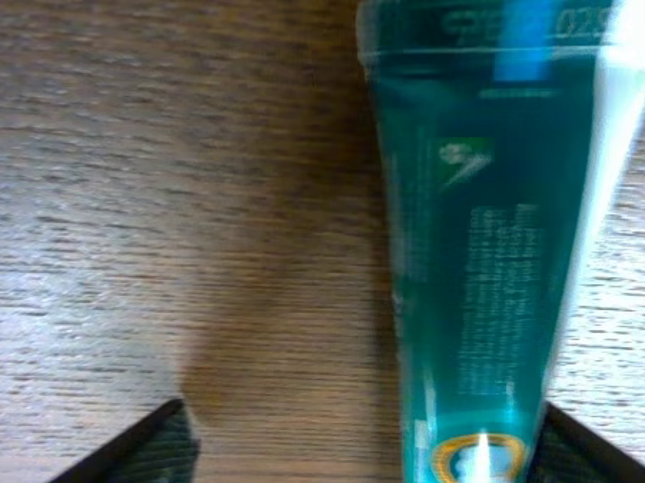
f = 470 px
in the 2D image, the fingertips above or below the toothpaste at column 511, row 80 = Below.
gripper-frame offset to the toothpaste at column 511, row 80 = 1.7 centimetres right; 6.8 centimetres up; 1.9 centimetres back.
